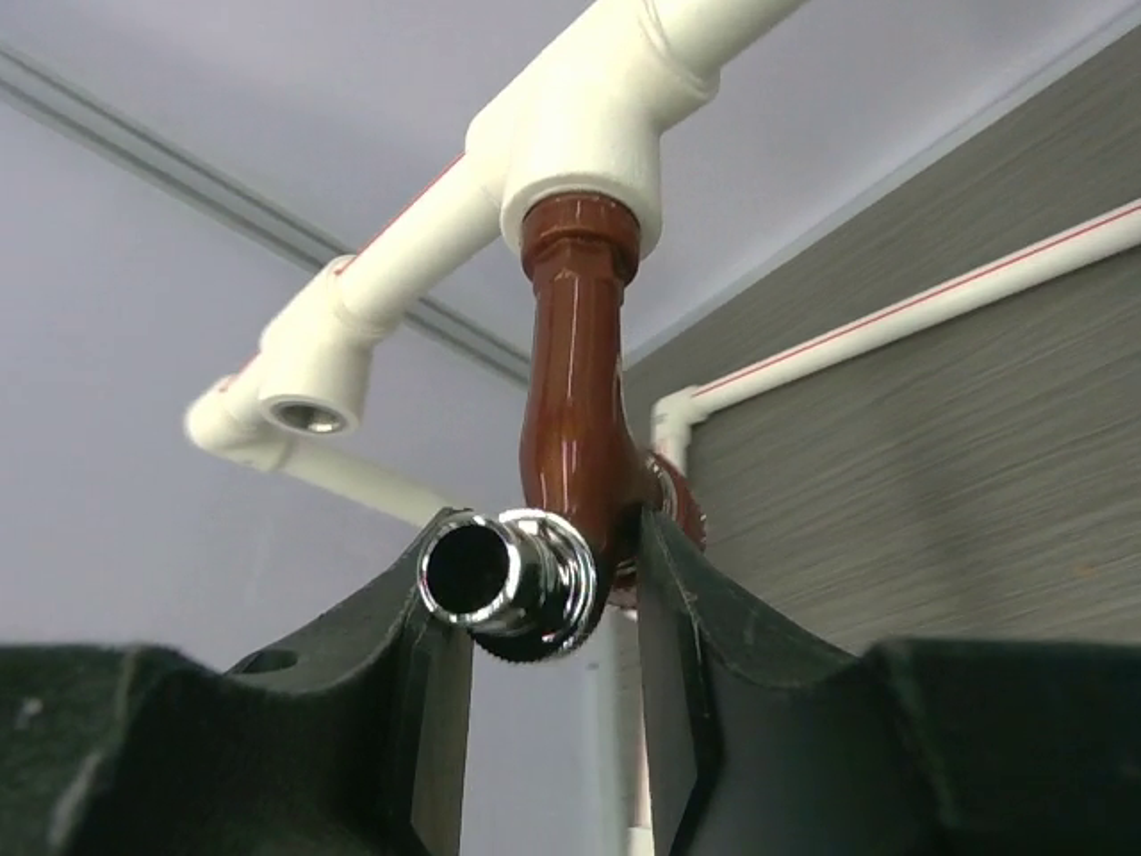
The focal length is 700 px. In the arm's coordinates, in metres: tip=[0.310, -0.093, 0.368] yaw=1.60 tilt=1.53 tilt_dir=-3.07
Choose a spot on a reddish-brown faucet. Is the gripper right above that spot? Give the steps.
Reddish-brown faucet: pixel (583, 468)
Going straight down, the gripper lands at: (1067, 756)
Gap right in the picture ≈ 0.015 m (measured parallel to the ground, though from here the point appears left of the landing spot)
Gap up in the picture ≈ 0.003 m
Picture right, in the arm's axes = (cos(yaw), sin(yaw)) = (cos(1.60), sin(1.60)) = (-0.029, 1.000)
Picture up, in the arm's axes = (-sin(yaw), cos(yaw)) = (-1.000, -0.029)
Move = gap right × picture right + gap up × picture up = 0.015 × (-0.029, 1.000) + 0.003 × (-1.000, -0.029) = (-0.003, 0.015) m
New position = tip + move = (0.310, -0.093) + (-0.003, 0.015) = (0.307, -0.078) m
Distance to move = √((-0.003)² + 0.015²) = 0.015 m
Lined up (within 0.02 m)? 0.015 < 0.02, so yes
